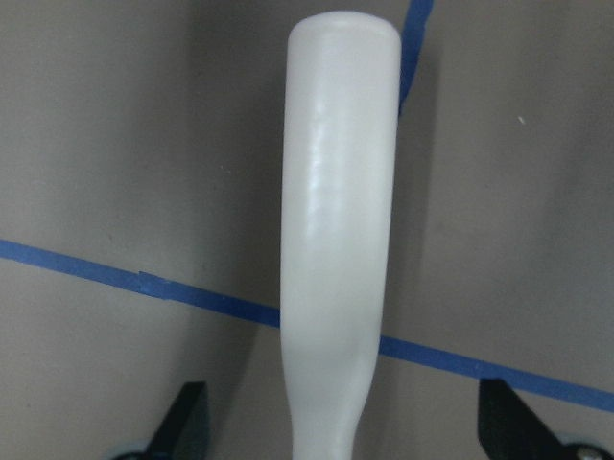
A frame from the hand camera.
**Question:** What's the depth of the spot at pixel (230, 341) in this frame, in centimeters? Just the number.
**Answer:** 22.5

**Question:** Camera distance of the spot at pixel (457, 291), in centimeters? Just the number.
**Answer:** 21.0

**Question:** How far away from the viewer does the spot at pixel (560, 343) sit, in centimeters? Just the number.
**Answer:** 21.0

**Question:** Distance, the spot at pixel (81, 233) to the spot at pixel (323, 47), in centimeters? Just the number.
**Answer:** 15.7

